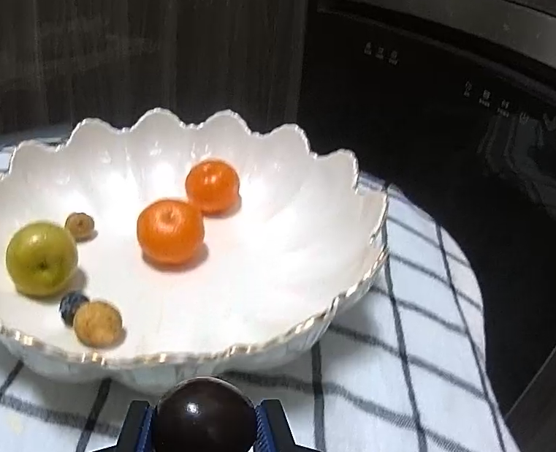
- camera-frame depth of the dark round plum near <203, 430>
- 9.9 centimetres
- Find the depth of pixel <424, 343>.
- 26.9 centimetres
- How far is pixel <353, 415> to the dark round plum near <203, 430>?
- 14.1 centimetres
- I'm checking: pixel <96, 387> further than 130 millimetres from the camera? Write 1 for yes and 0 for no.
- 1
